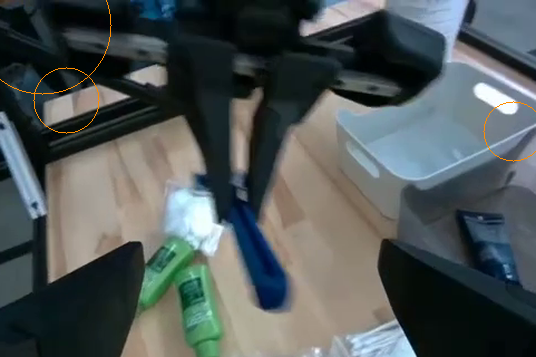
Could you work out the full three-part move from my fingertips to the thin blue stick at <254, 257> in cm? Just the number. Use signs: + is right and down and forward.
[-0.5, -0.2, +0.0]

